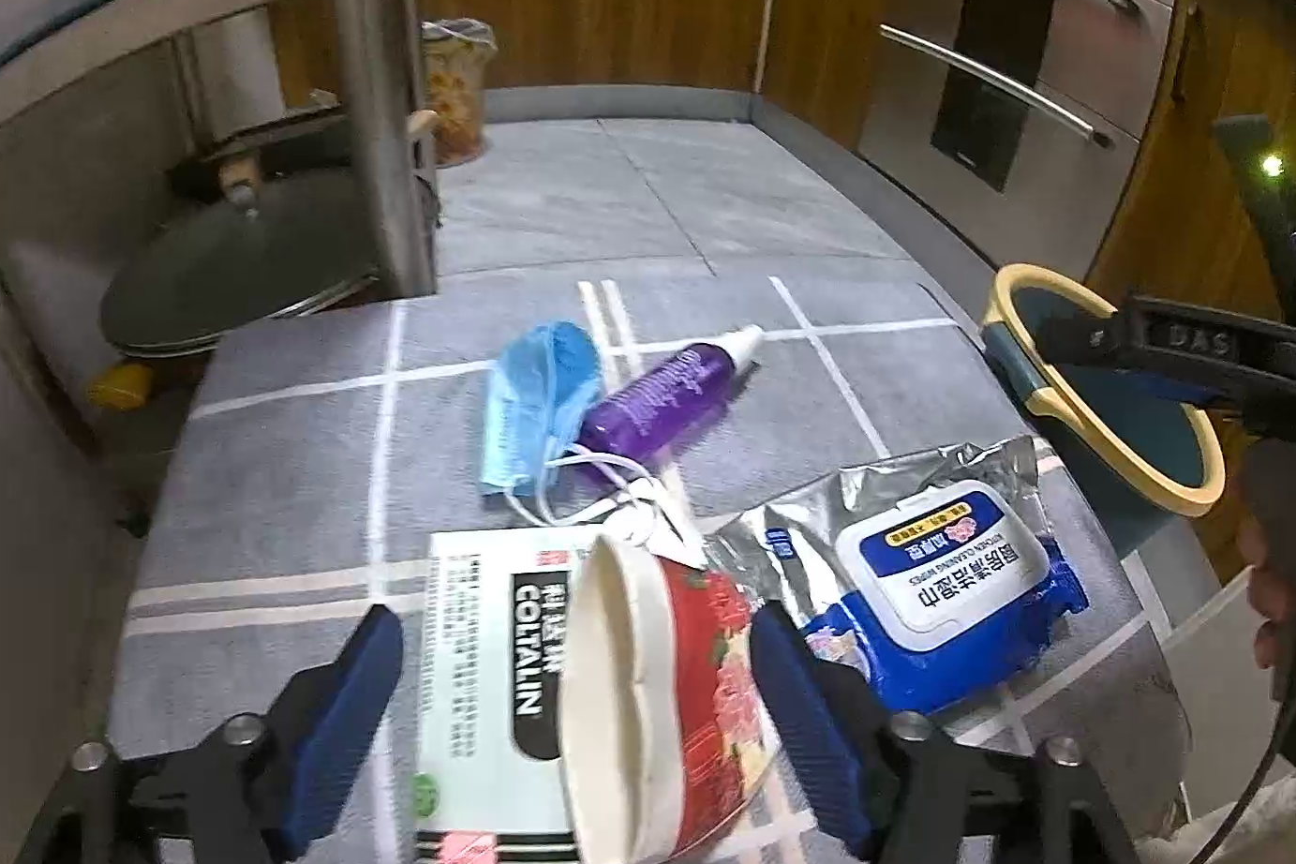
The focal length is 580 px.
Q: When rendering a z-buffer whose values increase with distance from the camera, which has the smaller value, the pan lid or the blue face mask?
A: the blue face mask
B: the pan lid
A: A: the blue face mask
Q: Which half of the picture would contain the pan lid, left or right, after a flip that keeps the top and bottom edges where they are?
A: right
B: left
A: A: right
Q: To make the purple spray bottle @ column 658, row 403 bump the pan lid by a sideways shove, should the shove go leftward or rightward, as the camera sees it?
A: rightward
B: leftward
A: B: leftward
